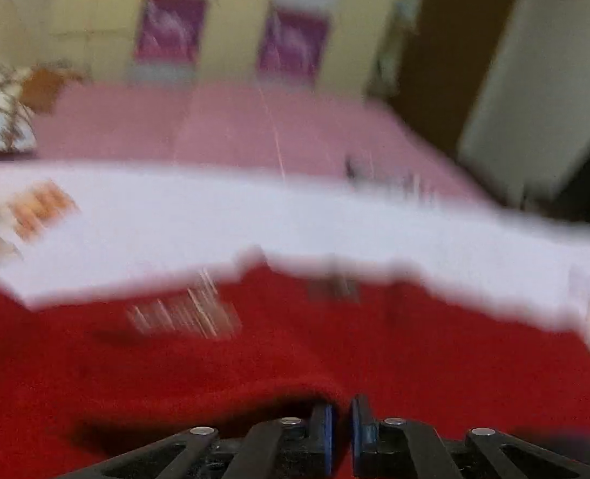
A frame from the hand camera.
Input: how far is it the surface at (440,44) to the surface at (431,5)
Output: 34.5cm
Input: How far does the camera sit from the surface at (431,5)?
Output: 260.8cm
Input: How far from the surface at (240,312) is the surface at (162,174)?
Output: 22.0cm
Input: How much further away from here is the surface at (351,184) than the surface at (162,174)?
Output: 66.0cm
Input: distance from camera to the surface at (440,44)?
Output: 281.7cm
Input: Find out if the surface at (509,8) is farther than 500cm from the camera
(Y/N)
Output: N
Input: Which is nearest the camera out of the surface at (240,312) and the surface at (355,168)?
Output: the surface at (240,312)
